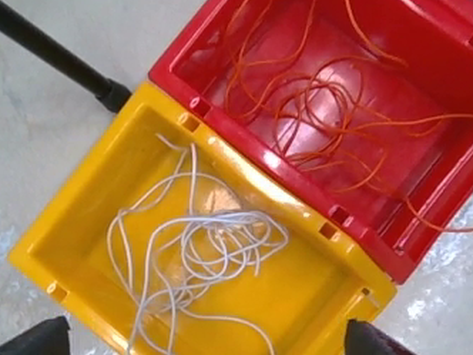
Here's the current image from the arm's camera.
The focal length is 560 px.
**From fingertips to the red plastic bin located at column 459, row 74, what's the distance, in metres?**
0.232 metres

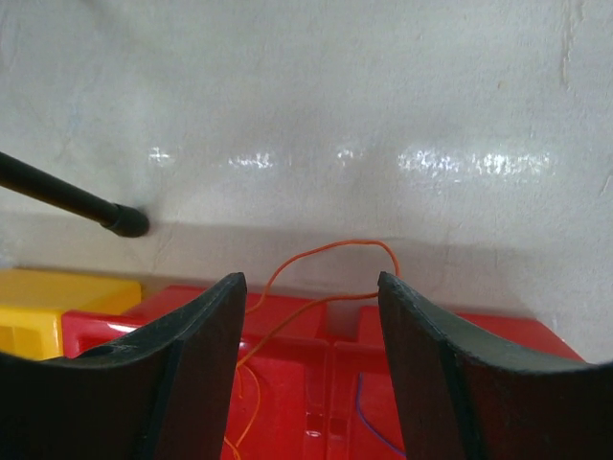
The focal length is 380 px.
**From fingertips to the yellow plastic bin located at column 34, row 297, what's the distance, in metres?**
0.153 metres

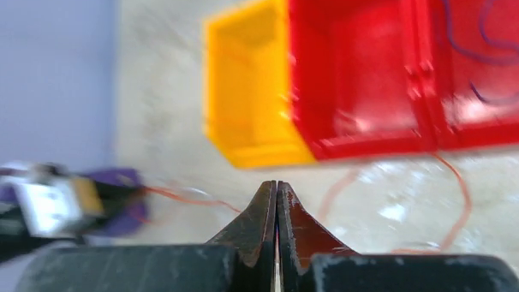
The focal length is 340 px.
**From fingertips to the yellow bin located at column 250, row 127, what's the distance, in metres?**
0.298 metres

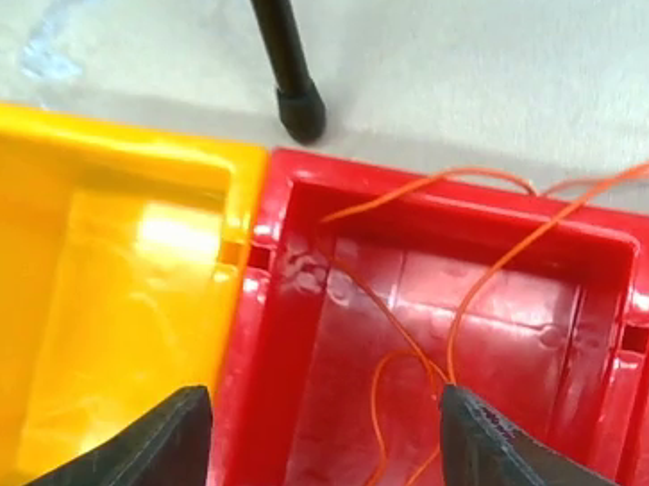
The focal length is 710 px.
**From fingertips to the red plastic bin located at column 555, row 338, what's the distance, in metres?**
0.150 metres

